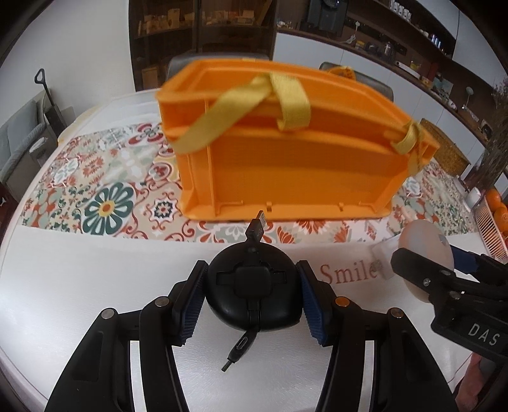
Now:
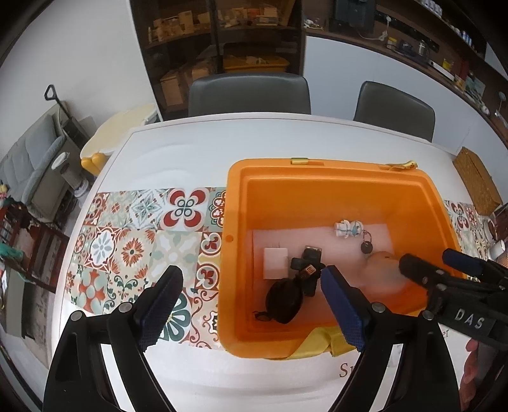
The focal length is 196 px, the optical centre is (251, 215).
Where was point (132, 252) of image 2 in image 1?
[93, 166]
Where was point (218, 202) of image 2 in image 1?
hidden
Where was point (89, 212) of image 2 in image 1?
[62, 151]
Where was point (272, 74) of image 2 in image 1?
[240, 54]
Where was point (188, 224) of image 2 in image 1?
[150, 141]
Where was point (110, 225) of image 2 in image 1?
[78, 154]
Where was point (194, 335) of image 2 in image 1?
[132, 225]
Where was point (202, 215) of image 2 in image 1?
[164, 134]
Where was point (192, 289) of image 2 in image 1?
[141, 183]
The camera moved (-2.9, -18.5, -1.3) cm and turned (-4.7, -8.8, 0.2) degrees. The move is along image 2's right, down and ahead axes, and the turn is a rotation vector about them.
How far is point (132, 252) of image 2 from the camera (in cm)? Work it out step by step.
Same point in image 1: (93, 166)
Lens distortion: too large to triangulate
Depth ≈ 31.6 cm
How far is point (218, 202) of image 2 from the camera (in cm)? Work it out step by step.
Same point in image 1: hidden, so can't triangulate
Depth ≈ 36.6 cm
